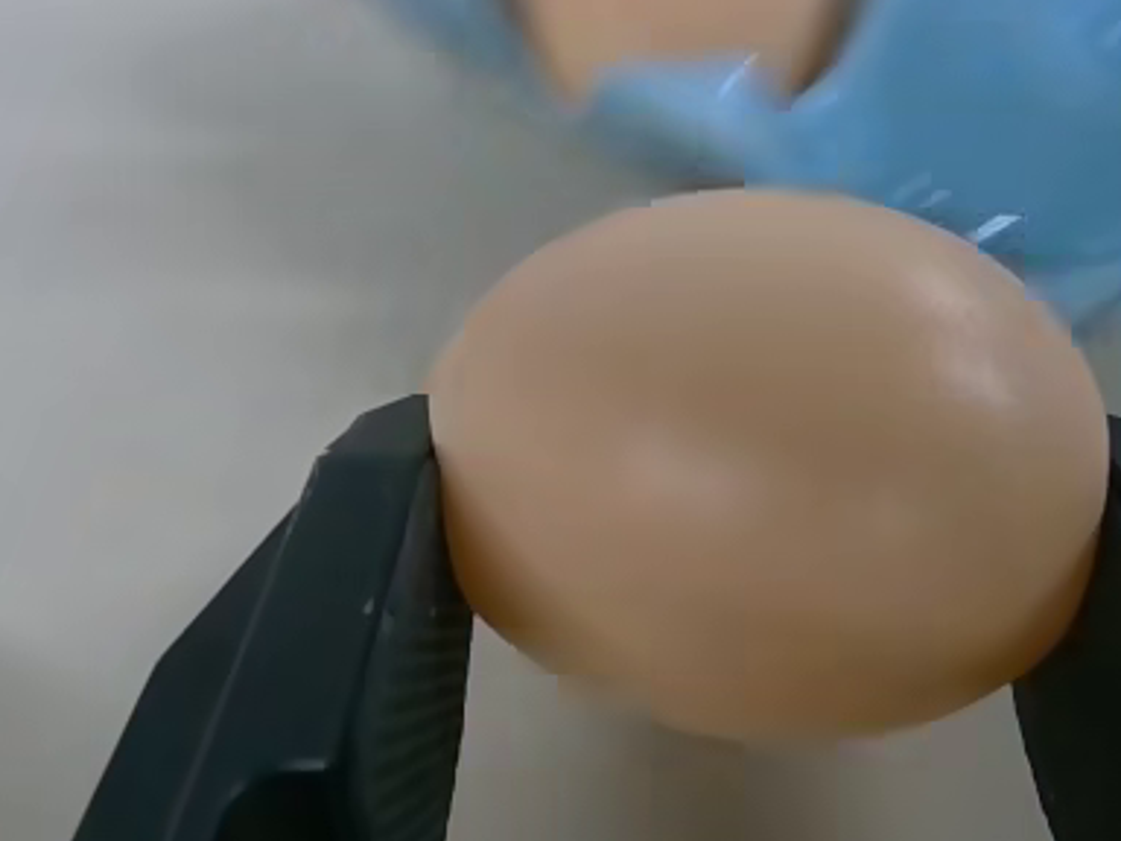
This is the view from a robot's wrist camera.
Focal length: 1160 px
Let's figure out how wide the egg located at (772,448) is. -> I'd estimate 1.8 inches.
